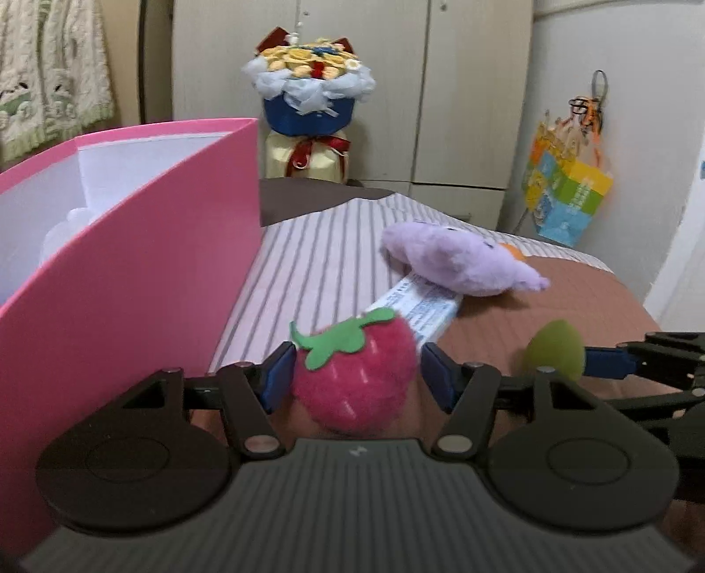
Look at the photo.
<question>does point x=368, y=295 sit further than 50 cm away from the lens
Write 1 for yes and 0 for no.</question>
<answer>0</answer>
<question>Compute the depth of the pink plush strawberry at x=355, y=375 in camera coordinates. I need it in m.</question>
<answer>0.128 m.</answer>
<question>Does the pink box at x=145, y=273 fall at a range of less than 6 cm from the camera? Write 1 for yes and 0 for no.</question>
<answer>0</answer>
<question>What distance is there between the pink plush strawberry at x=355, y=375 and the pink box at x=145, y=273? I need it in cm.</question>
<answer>8.9 cm.</answer>
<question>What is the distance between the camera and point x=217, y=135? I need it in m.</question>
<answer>0.228 m.</answer>
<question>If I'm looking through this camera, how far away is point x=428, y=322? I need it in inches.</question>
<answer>7.4 in.</answer>
